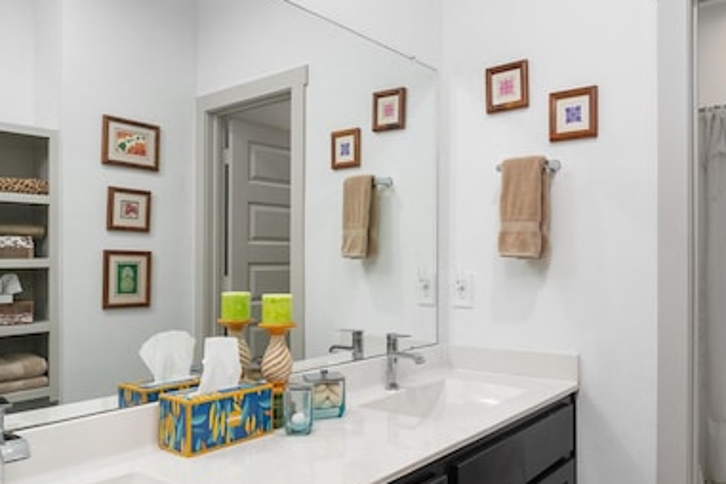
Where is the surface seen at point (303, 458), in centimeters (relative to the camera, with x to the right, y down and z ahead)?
(-12, 45, 121)

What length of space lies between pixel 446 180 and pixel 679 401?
3.67ft

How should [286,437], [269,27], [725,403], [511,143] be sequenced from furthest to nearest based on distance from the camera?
[725,403] → [511,143] → [269,27] → [286,437]

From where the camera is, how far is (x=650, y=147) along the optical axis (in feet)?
5.69

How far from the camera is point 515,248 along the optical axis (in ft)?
6.28

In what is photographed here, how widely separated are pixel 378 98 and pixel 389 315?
762 millimetres

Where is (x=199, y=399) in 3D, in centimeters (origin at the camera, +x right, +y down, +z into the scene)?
(-34, 33, 126)

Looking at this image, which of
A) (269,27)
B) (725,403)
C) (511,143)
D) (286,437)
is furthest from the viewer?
(725,403)

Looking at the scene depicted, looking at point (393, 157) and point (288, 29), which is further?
point (393, 157)

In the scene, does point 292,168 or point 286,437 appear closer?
point 286,437

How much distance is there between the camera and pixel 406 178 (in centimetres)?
214

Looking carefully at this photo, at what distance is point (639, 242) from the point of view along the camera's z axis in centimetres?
175

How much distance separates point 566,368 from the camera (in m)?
1.87

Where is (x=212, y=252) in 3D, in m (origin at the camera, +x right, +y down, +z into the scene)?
(-0.37, 0.03, 1.53)

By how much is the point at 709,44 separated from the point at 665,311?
1.96 m

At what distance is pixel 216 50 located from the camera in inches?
61.7

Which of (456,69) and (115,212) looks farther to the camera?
(456,69)

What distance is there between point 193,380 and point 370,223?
0.86 m

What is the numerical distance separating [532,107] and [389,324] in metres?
0.91

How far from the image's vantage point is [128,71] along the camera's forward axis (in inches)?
56.1

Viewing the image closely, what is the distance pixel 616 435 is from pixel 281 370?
1.10m

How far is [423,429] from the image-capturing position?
1414 millimetres

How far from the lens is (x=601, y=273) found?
183cm
